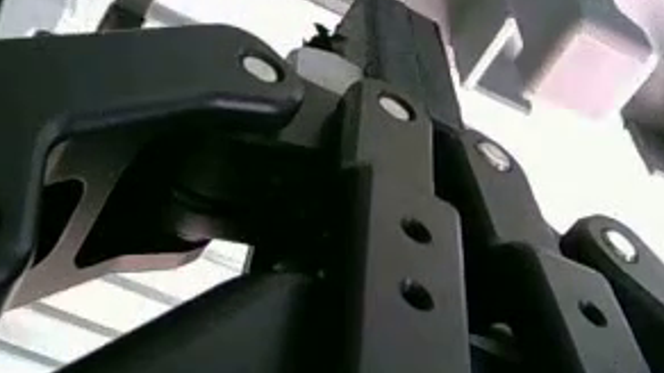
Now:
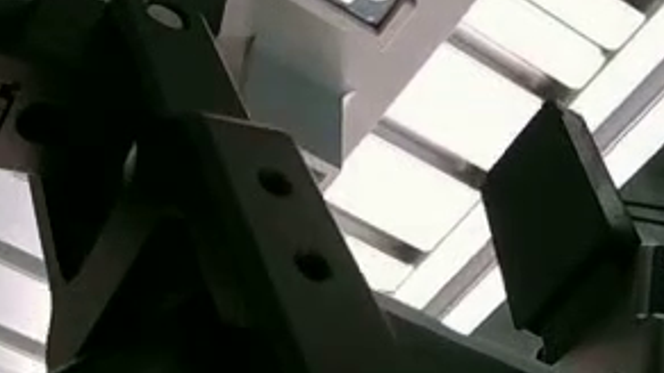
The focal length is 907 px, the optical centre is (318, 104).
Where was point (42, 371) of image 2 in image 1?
hidden
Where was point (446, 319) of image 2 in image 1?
out of view
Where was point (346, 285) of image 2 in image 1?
on the gripper
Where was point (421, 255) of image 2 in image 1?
out of view
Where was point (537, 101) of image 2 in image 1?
out of view
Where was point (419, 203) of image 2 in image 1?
out of view
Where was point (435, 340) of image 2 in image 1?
on the gripper
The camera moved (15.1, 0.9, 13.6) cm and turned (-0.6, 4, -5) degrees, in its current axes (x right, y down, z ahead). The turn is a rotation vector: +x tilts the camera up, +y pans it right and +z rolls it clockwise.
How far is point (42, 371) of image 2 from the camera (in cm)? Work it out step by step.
Same point in image 1: hidden, so can't triangulate
Depth by eye ≈ 35.7 cm
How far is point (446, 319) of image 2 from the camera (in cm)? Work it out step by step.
Same point in image 1: out of view, so can't triangulate
Depth by eye ≈ 33.6 cm
